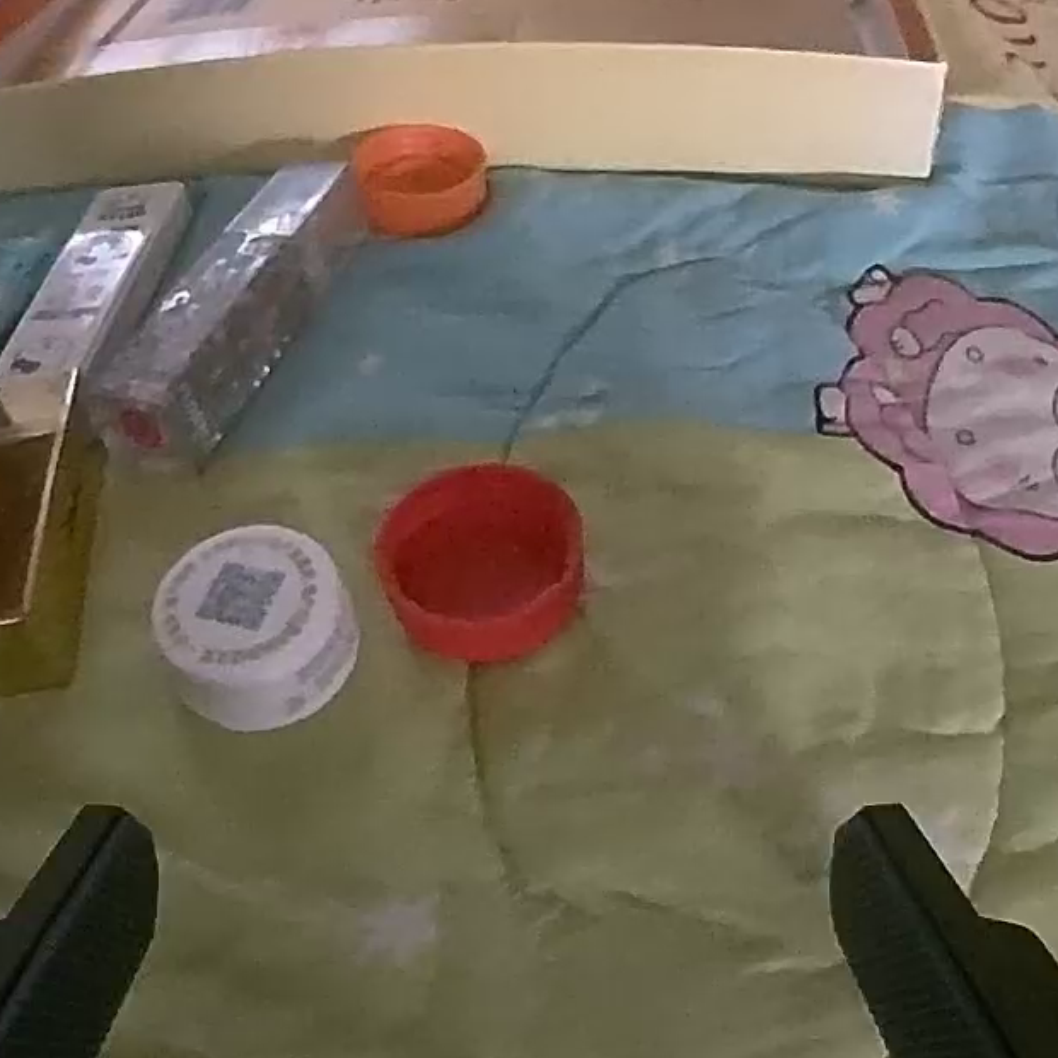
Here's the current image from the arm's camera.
Measuring each object's horizontal distance from the right edge of the image, which is farther, the red cap at x=483, y=557 or the white cap at x=258, y=625?
1) the white cap
2) the red cap

1

When the wrist drifts right in the image from above the red cap at x=483, y=557, is it going away from or toward the white cap at x=258, y=625?
1) toward
2) away from

2

